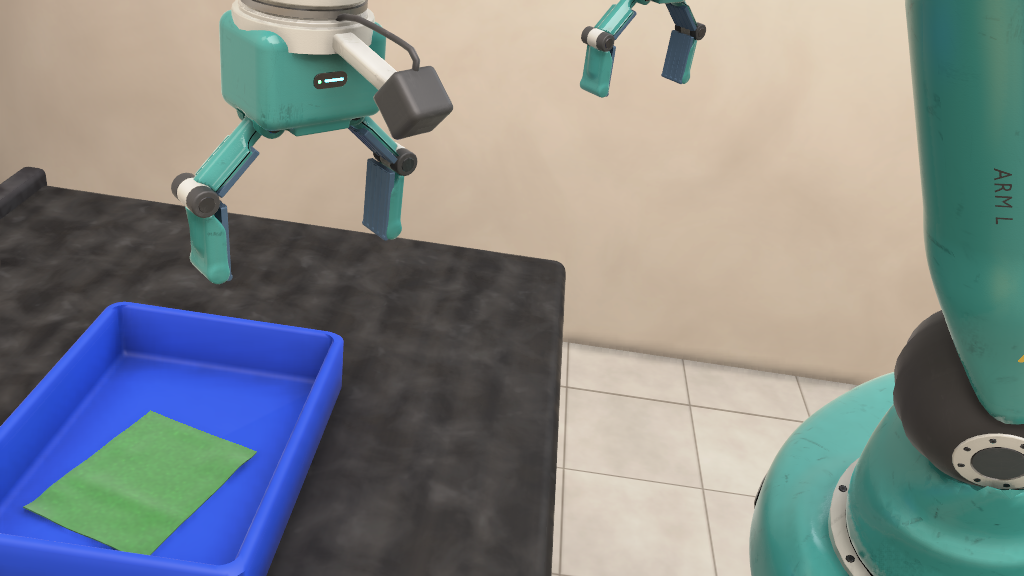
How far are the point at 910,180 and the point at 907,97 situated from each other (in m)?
0.20

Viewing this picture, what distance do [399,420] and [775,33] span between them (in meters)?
1.49

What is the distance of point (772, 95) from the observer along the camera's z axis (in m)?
2.07

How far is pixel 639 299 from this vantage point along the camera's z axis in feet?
7.70

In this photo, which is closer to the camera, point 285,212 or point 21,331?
point 21,331

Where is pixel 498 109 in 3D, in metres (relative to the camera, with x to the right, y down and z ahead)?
(-0.031, -0.409, 2.130)

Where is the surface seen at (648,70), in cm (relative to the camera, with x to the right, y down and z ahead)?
(30.2, -48.2, 206.1)

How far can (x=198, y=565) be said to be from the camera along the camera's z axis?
60.7cm

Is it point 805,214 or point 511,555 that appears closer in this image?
point 511,555

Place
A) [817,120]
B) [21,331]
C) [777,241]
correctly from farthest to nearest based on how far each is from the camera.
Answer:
[777,241] → [817,120] → [21,331]

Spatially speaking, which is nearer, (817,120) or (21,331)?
(21,331)

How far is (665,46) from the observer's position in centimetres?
203.3

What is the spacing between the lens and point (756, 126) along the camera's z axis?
2.10m

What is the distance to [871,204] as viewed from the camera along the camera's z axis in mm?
2177

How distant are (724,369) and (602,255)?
1.484ft

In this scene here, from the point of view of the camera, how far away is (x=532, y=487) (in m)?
0.80

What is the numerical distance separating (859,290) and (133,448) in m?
1.92

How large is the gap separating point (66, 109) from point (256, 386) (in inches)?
65.22

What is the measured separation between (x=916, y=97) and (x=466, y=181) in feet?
6.05

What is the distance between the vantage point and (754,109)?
2.09 meters

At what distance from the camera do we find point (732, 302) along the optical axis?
233.1cm

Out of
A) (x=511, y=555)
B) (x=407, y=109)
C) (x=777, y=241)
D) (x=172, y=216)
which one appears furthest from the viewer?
(x=777, y=241)

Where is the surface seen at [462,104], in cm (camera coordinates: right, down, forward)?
(-11.3, -42.0, 213.1)
